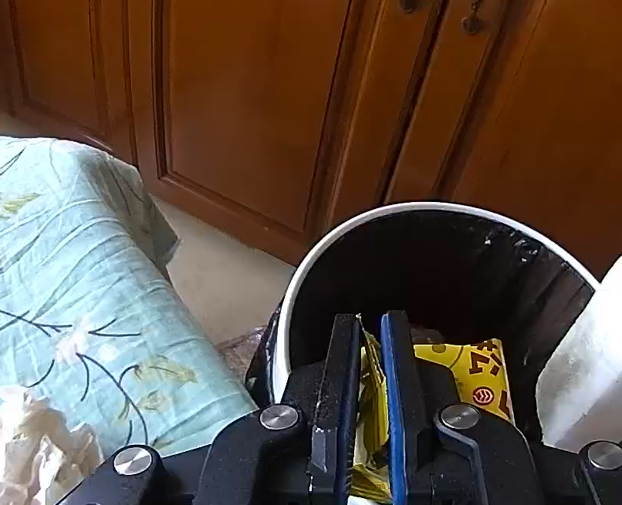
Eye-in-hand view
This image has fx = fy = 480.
Tell me how far into the scene the point at (569,214) sits, measured from the camera. Give it in m. Format: JSON
Answer:
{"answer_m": 0.522}
distance from camera to the point at (469,224) in m? Format: JSON
Answer:
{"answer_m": 0.284}
Which is at less depth: the point at (497,378) or the point at (167,53)? Format: JSON
Answer:
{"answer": "point at (497,378)"}
Give me the direct distance from the point at (392,144) to the point at (469,224). Give it in m. Format: JSON
Answer:
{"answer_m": 0.309}
How far do you reckon the point at (497,378) is from the point at (415,492) in m? Format: JSON
Answer:
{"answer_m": 0.071}
is the point at (415,492) further away than 0.03 m from cam
Format: JSON
Answer:
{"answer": true}
Find the distance between the point at (392,144) and the camera. Give it in m. Format: JSON
Answer:
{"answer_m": 0.571}
I'd like the distance from the camera to the point at (344,257). Give it in m. Format: JSON
Answer:
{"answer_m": 0.262}
